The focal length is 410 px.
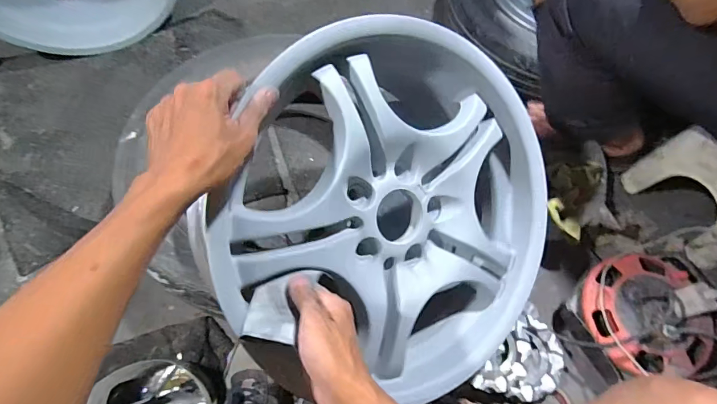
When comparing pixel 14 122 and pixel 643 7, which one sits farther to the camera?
pixel 14 122

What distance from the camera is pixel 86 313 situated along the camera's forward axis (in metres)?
0.253

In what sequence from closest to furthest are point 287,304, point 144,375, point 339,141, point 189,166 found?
point 189,166 < point 287,304 < point 339,141 < point 144,375

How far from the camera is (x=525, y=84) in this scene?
852 mm

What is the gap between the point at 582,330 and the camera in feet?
2.274

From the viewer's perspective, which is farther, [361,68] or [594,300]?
[594,300]

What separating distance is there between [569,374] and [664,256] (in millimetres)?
278

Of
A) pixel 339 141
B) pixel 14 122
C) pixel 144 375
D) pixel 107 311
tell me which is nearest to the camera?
pixel 107 311

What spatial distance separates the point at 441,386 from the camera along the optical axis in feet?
1.794

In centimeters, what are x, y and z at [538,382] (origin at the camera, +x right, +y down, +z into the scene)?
(29.7, 29.6, 67.1)

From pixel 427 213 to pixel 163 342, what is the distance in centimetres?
53.1

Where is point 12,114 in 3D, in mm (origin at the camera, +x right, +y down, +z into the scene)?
(-787, -198, 959)

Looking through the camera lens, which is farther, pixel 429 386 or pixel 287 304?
pixel 429 386

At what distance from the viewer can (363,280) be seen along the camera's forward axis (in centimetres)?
49.8

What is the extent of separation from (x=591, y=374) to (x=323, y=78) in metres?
0.657

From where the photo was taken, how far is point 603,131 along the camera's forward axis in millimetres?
791

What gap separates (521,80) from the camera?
2.800 ft

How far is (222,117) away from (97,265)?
0.503 feet

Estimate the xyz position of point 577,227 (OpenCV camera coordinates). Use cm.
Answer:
(38.4, 4.4, 71.5)

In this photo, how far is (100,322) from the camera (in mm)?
260

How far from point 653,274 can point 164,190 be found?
0.735 m

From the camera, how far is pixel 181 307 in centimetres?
75.7

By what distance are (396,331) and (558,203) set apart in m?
0.401
